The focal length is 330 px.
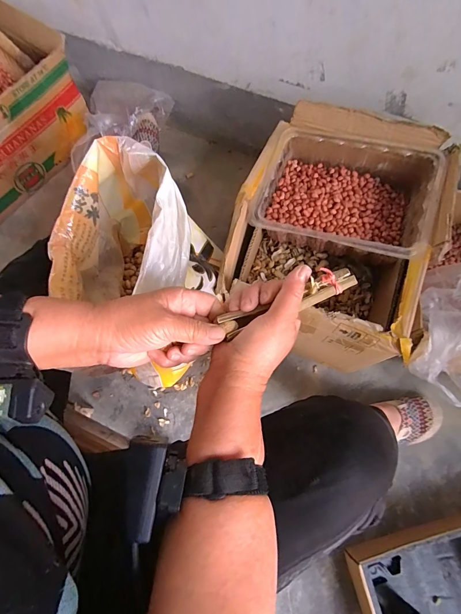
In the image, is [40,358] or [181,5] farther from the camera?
[181,5]

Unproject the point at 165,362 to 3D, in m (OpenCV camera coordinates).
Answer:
(-0.064, 0.054, 0.318)

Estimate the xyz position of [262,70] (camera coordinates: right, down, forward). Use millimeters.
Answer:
(73, -543, 752)

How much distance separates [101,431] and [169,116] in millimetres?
886

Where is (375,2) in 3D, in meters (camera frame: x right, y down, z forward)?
(0.254, -0.535, 0.575)

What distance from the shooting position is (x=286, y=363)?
0.799m

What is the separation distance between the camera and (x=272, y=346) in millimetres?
292

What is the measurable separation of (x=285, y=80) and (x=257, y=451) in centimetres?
80.0

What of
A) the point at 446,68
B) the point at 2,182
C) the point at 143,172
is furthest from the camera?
the point at 2,182

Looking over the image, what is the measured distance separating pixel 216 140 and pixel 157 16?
0.315 m

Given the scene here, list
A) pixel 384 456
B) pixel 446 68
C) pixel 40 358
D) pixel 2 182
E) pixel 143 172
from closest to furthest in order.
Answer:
1. pixel 40 358
2. pixel 384 456
3. pixel 143 172
4. pixel 446 68
5. pixel 2 182

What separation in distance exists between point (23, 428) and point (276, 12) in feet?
2.659

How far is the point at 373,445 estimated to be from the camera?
0.312 metres

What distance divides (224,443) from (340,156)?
65.2 centimetres

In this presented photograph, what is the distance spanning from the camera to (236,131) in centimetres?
93.2

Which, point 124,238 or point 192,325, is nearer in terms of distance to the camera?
point 192,325

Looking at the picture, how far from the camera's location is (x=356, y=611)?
0.630m

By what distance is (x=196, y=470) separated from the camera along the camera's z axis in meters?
0.255

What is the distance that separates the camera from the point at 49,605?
7.33 inches

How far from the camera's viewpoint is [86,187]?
1.663 ft

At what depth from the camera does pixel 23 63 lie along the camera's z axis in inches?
32.63

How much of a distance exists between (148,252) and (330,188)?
1.504 ft
